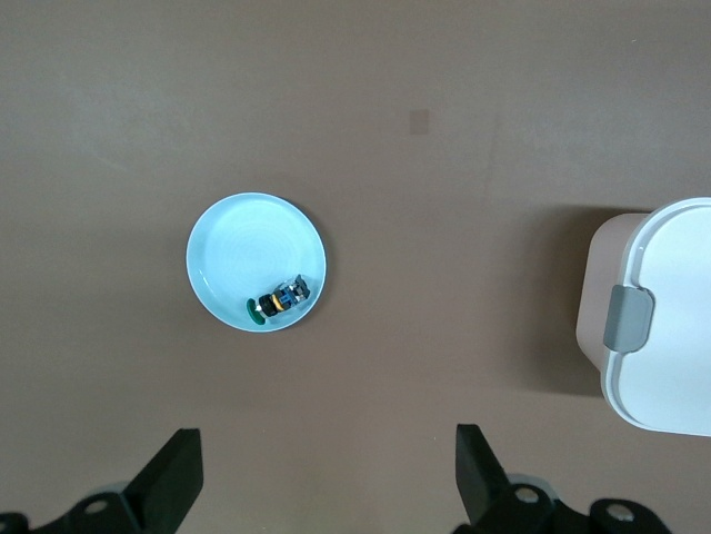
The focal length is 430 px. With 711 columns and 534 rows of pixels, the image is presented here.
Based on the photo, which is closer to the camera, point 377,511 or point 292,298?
point 292,298

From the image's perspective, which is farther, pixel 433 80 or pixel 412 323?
pixel 412 323

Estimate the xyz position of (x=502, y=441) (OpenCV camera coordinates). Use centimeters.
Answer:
(20.4, 24.0, 60.7)

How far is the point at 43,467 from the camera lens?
2.158 feet

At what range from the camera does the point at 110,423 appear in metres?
0.637

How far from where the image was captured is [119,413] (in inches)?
24.89

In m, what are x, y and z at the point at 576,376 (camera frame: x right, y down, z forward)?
(0.296, 0.143, 0.584)

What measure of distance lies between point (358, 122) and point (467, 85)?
0.139 meters

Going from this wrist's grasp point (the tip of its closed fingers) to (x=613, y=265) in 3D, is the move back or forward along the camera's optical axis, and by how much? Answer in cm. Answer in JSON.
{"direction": "forward", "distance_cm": 27.7}

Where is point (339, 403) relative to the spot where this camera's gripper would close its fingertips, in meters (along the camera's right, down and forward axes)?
(-0.018, 0.124, 0.446)

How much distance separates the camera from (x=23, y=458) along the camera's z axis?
657 millimetres

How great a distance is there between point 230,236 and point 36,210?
27.1cm

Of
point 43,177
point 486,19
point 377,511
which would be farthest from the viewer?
point 377,511

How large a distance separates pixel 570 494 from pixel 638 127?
0.507 m

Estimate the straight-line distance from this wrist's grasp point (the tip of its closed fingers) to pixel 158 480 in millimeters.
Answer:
65

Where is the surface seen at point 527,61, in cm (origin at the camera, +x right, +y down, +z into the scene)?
(20.1, -25.1, 51.0)

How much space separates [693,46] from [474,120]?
26.0 centimetres

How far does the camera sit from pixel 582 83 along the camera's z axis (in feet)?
1.678

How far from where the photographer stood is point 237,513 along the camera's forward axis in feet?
2.150

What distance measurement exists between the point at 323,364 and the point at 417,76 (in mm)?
393

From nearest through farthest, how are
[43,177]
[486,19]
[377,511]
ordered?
[486,19] → [43,177] → [377,511]

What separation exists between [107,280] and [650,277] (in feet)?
2.138

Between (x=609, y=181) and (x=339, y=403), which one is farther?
(x=339, y=403)

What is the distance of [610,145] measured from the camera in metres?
0.523

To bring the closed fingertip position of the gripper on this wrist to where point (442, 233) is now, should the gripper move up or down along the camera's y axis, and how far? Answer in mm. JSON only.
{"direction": "up", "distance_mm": 112}

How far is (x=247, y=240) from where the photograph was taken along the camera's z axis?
56.9cm

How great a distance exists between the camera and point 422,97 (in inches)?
20.64
